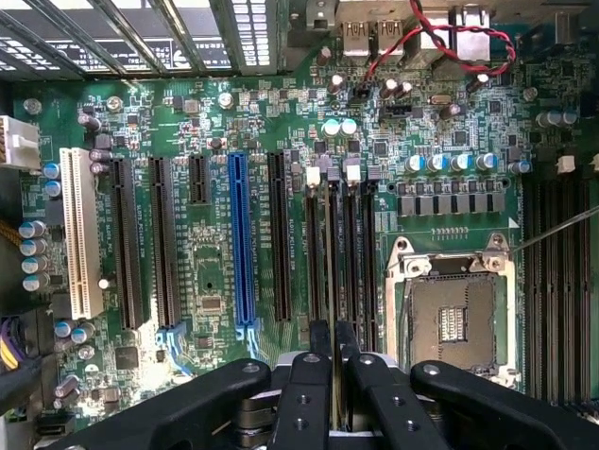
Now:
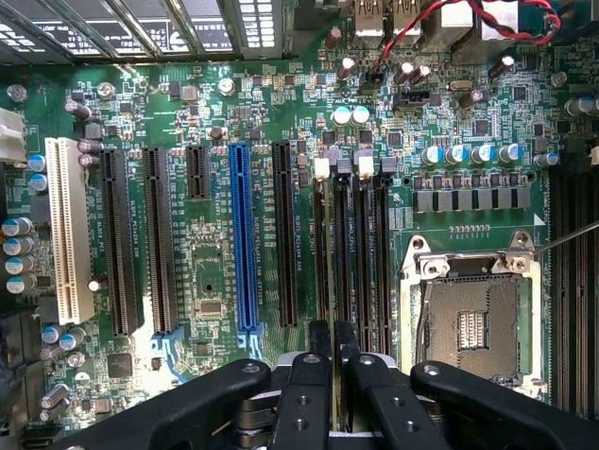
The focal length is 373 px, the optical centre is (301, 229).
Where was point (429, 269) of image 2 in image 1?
[412, 268]
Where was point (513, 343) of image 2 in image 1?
[490, 336]
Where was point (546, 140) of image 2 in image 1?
[519, 149]
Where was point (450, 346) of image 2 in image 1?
[432, 339]
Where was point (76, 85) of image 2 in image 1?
[86, 99]
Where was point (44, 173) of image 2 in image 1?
[58, 180]
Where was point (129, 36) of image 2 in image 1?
[136, 54]
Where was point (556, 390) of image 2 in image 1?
[529, 379]
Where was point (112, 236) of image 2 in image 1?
[121, 238]
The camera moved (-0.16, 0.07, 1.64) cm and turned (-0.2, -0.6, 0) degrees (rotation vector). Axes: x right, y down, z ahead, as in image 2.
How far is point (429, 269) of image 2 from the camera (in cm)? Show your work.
Same point in image 1: (412, 268)
Lens distortion: small
With the camera's turn undone = (412, 268) rotated by (0.2, 0.6, 0) degrees = (416, 267)
Shift in x = 416 - 429 = -13 px
Pixels from centre = 416 - 301 = 115 px
Depth = (focal length × move right - pixels from centre × move ahead) / shift = (373 × (-0.16) - 115 × 1.64) / (-13) = (-59.68 - 188.6) / (-13) = -248.28 / (-13) = 19.1 cm
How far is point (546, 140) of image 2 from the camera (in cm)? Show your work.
Same point in image 1: (519, 149)
Lens distortion: small
With the camera's turn undone = (519, 149) rotated by (0.2, 0.6, 0) degrees = (524, 147)
Shift in x = 524 - 546 = -22 px
Pixels from centre = 524 - 301 = 223 px
Depth = (focal length × move right - pixels from centre × move ahead) / shift = (373 × (-0.16) - 223 × 1.64) / (-22) = (-59.68 - 365.72) / (-22) = -425.4 / (-22) = 19.3 cm
